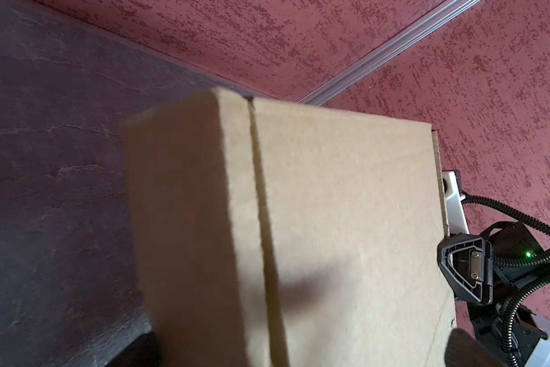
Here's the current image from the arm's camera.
The TCP reaches the box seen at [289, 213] after a tool-frame translation of zero centimetres left, four centimetres up and one centimetre forward.
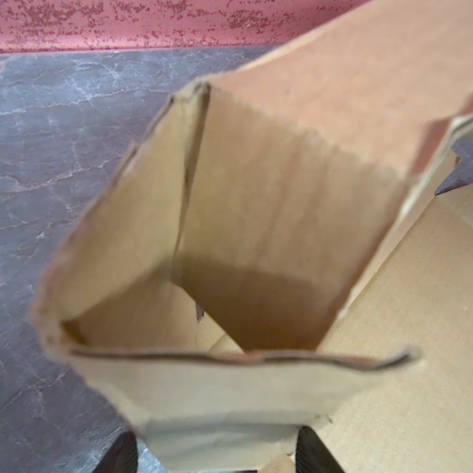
The TCP reaches the cardboard seen at [253, 213] after a tool-frame translation of one centimetre right, seven centimetres up and zero centimetres forward.
